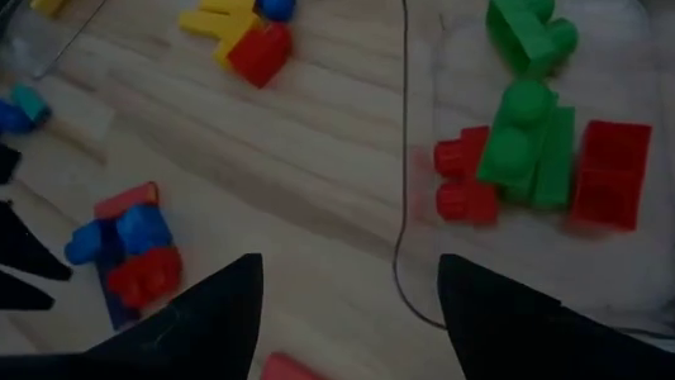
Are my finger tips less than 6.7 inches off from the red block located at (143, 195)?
No.
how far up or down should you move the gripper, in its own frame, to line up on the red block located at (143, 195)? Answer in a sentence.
The up/down move of the end effector in its own frame that lines it up with the red block located at (143, 195) is 0.087 meters down.
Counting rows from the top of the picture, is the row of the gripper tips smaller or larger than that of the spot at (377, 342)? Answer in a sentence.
The row number is smaller for the gripper tips.
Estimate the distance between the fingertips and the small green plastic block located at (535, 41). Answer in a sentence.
The gap from the gripper tips to the small green plastic block located at (535, 41) is around 0.258 meters.
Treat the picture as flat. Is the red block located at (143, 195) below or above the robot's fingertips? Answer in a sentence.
The red block located at (143, 195) appears above the robot's fingertips in the picture.
